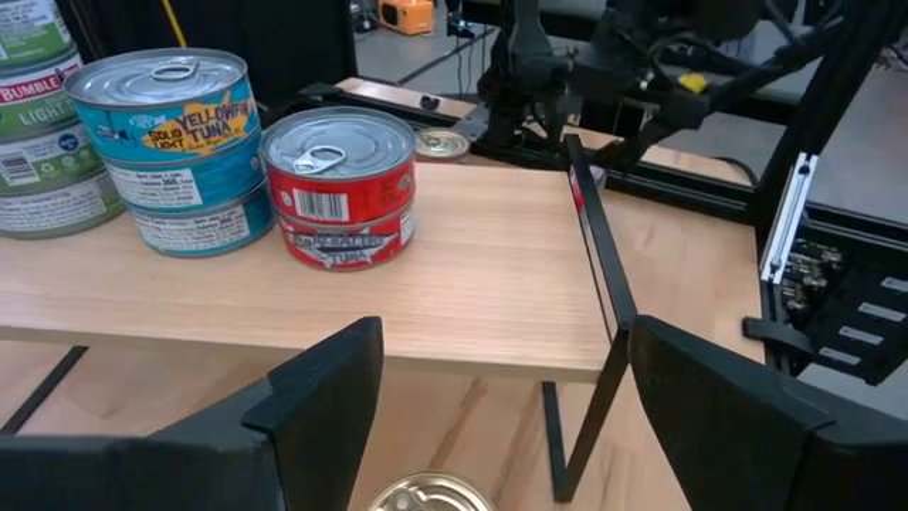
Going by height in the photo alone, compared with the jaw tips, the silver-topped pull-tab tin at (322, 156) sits higher.
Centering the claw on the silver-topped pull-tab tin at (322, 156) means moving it 8 cm to the left and 2 cm up.
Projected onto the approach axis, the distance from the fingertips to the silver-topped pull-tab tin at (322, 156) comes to 16 cm.
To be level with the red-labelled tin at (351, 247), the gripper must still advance 15 cm.
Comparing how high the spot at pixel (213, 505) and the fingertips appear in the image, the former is lower.
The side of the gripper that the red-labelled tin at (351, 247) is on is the left.
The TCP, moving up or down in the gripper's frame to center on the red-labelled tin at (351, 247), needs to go 3 cm down.
